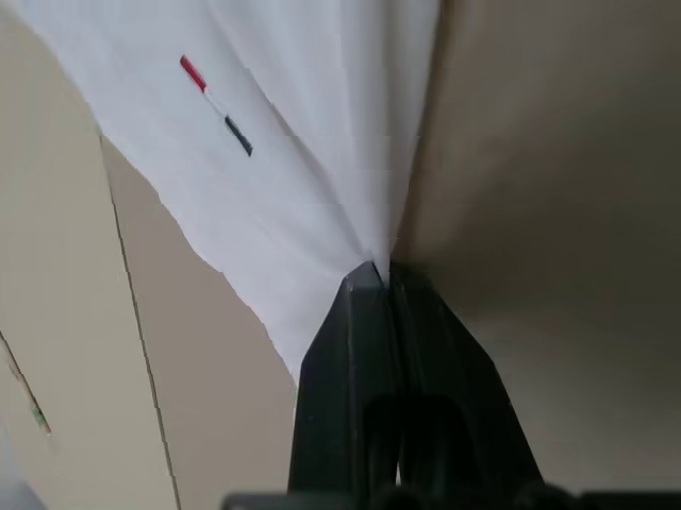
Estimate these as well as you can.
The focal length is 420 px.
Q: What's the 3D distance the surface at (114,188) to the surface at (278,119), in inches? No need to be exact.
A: 4 inches
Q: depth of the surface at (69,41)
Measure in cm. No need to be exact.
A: 16 centimetres
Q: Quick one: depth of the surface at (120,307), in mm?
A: 206 millimetres
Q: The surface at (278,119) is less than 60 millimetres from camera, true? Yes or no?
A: no
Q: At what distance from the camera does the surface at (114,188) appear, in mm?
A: 179 millimetres
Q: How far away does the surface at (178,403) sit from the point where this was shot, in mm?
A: 209 millimetres
